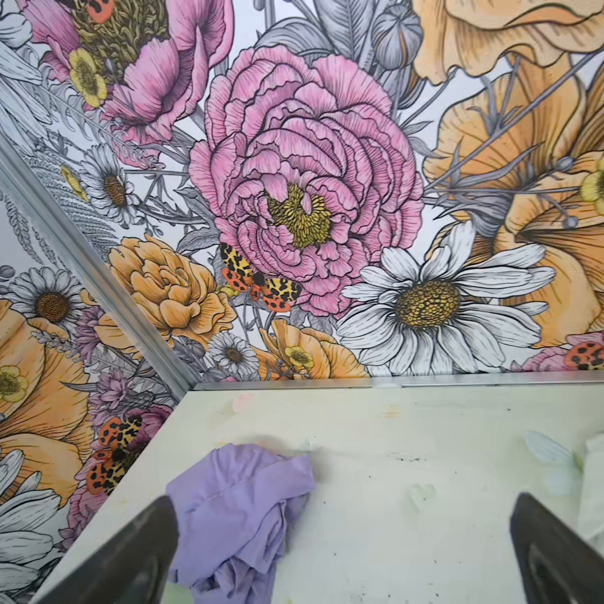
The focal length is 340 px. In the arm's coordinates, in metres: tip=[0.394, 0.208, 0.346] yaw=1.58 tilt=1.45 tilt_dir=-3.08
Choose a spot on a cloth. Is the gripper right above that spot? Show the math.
Cloth: pixel (239, 496)
Where the gripper would land: below the image
Error right in the image ≈ -0.250 m
Error up in the image ≈ 0.209 m
Image right, in the arm's axes = (cos(yaw), sin(yaw)) = (cos(1.58), sin(1.58)) = (-0.009, 1.000)
Image up, in the arm's axes = (-sin(yaw), cos(yaw)) = (-1.000, -0.009)
Move = error right * image right + error up * image up = -0.250 * (-0.009, 1.000) + 0.209 * (-1.000, -0.009) = (-0.207, -0.252) m
Goal = tip + move = (0.394, 0.208) + (-0.207, -0.252) = (0.187, -0.044) m
Distance to move = sqrt((-0.207)^2 + (-0.252)^2) = 0.326 m
Lined up (within 0.02 m)? 0.326 >= 0.02, so no
